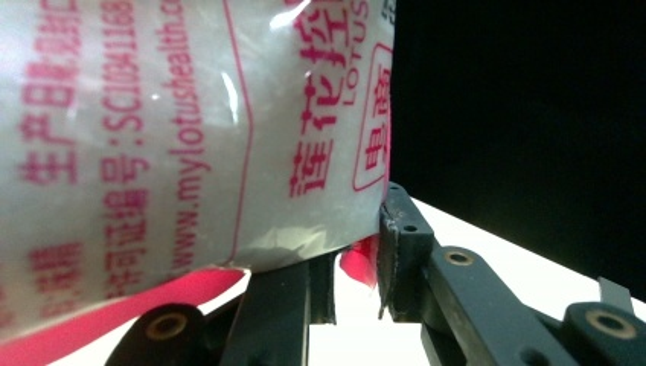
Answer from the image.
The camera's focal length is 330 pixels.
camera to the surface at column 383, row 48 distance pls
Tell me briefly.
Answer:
About 2.5 inches.
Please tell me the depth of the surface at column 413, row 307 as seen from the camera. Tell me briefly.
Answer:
It's about 3.2 inches away.
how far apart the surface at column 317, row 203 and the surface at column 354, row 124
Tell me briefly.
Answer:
approx 0.7 inches
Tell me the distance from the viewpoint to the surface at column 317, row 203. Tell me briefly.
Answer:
Approximately 2.6 inches.
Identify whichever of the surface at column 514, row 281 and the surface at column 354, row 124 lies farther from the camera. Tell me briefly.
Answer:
The farther one is the surface at column 514, row 281.
